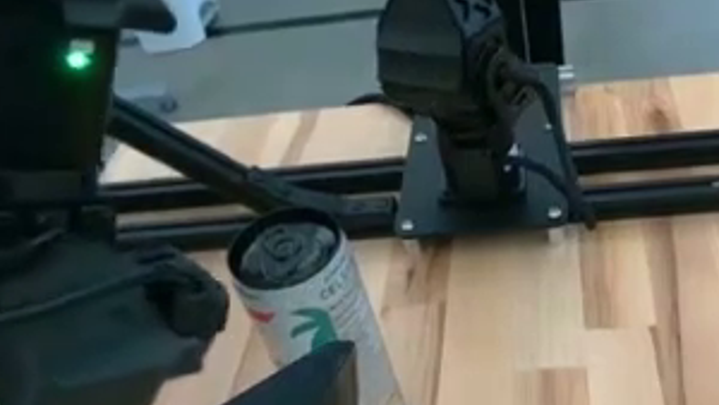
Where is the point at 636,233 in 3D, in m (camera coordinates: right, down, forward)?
(0.202, 0.022, 0.539)

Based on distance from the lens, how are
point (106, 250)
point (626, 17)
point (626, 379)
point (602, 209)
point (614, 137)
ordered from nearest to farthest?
point (106, 250)
point (626, 379)
point (602, 209)
point (614, 137)
point (626, 17)

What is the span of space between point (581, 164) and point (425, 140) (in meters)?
0.133

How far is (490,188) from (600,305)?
0.400 feet

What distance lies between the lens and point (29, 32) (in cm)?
24.8

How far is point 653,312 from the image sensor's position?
1.576 ft

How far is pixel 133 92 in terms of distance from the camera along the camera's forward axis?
9.242 ft

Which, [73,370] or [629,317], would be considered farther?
[629,317]

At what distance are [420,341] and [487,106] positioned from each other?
0.539 feet

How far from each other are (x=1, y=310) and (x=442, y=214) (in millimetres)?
357

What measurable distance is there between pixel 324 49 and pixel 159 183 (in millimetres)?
2094

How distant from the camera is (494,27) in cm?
48.6

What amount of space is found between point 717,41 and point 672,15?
0.231 meters

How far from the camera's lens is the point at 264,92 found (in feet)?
8.570

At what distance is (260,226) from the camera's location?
39.8 cm

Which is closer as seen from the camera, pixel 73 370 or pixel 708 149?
pixel 73 370

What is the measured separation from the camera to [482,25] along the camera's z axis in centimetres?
47.9

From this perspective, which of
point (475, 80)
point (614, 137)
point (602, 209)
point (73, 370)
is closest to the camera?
point (73, 370)

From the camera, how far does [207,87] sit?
2.715 metres

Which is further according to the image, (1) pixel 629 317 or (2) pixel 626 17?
(2) pixel 626 17

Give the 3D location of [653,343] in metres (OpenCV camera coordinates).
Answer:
(0.186, 0.089, 0.463)

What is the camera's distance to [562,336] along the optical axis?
1.598 feet

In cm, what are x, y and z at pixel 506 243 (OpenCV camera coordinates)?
(11.1, 3.0, 56.7)
